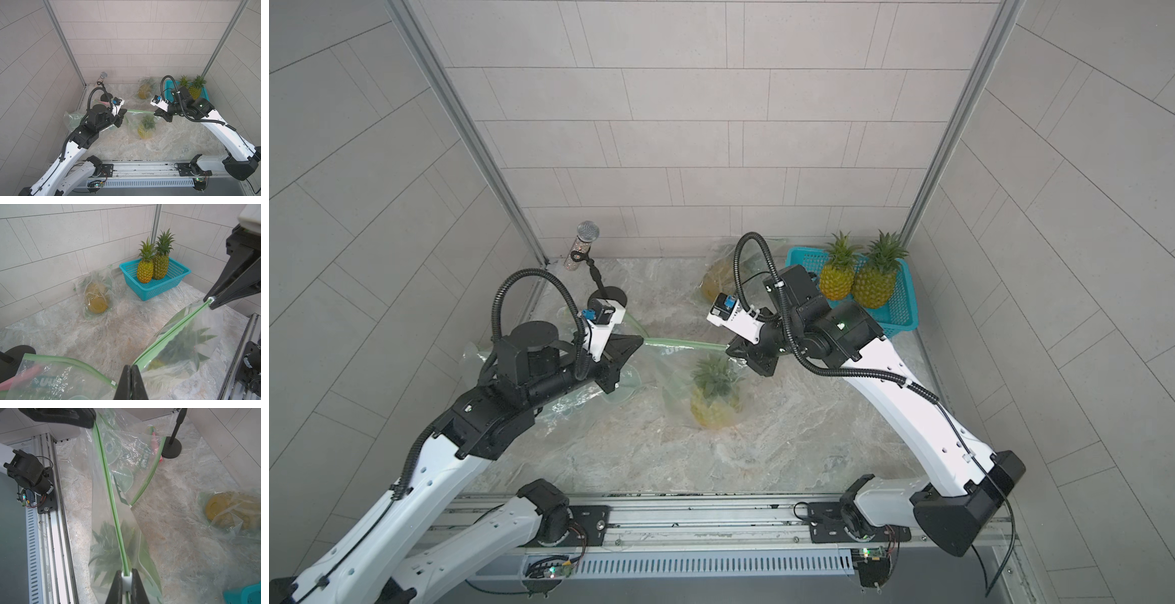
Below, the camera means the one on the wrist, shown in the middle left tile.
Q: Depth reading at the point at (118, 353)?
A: 400 mm
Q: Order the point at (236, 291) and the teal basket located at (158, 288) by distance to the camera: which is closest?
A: the point at (236, 291)
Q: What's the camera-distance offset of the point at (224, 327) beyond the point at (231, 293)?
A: 342 mm
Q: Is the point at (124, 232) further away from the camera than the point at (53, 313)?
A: yep
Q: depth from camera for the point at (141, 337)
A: 449 mm
